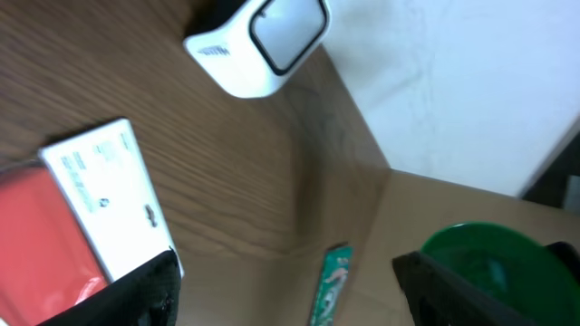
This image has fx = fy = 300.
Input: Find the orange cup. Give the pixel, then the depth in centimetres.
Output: I can't see the orange cup here.
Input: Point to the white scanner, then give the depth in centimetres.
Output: <258, 50>, 26 centimeters
